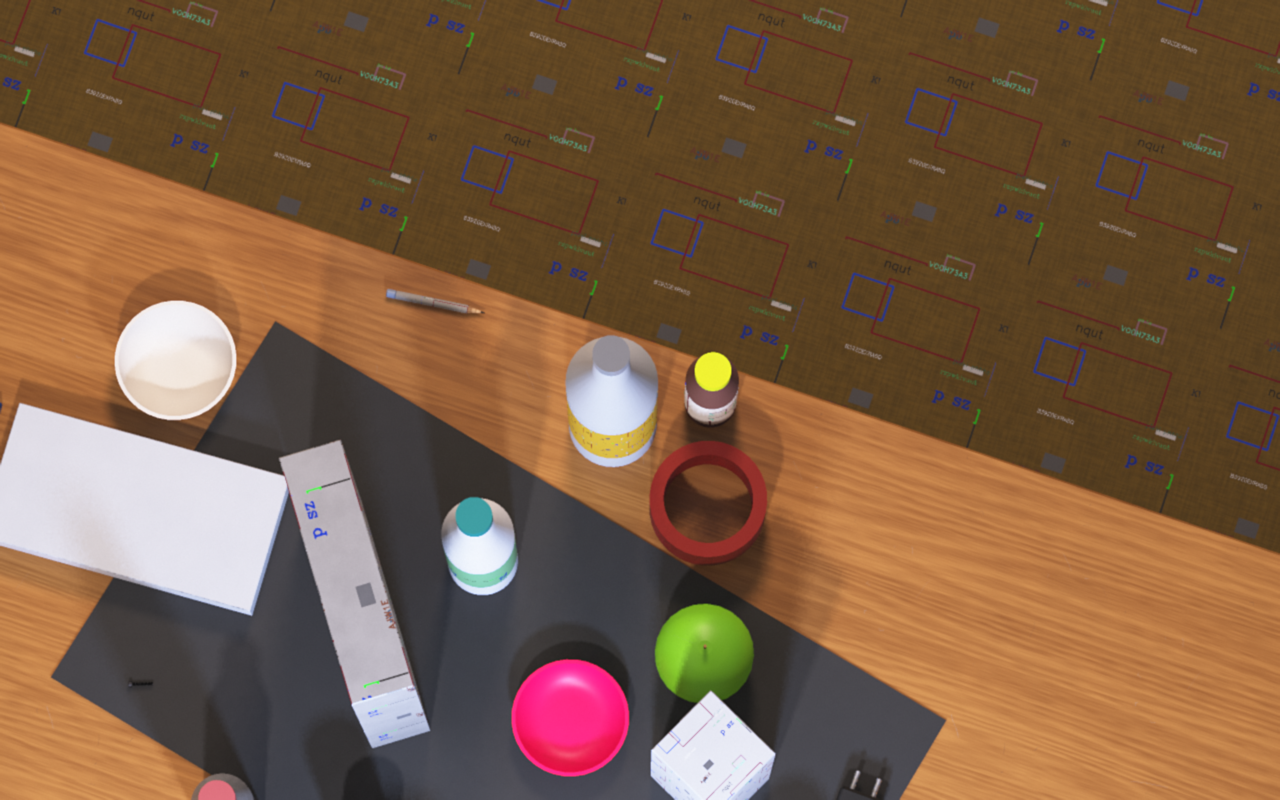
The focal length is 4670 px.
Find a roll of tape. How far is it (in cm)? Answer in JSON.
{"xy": [707, 457], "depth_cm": 397.7}
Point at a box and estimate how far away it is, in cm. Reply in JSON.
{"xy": [711, 756], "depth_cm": 377.3}
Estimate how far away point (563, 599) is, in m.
3.987
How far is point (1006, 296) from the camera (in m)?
4.933
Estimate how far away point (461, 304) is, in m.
4.031
